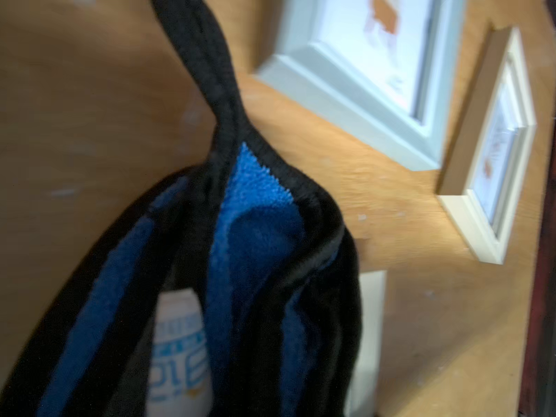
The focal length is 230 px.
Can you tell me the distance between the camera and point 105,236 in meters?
0.08

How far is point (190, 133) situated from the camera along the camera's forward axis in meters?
0.10

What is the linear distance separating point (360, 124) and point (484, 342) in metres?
0.39

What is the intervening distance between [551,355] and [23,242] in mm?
793

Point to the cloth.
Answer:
(257,234)

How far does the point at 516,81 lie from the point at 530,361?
1.832ft

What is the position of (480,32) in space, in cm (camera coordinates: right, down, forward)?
(20.8, -17.0, 24.0)

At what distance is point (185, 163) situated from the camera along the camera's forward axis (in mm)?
94

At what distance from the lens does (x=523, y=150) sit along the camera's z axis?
31.0cm

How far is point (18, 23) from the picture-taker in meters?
0.07

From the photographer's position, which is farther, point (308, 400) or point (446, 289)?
point (446, 289)

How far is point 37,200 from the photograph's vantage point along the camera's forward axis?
0.07 m

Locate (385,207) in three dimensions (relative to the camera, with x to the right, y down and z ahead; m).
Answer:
(0.080, -0.001, 0.173)

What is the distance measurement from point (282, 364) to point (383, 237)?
0.442 feet

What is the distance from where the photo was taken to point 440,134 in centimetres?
17.5

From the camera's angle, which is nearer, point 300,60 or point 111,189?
point 111,189

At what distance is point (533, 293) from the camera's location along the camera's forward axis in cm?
49.3

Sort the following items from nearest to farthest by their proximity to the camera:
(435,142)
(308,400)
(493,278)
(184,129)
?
(308,400)
(184,129)
(435,142)
(493,278)
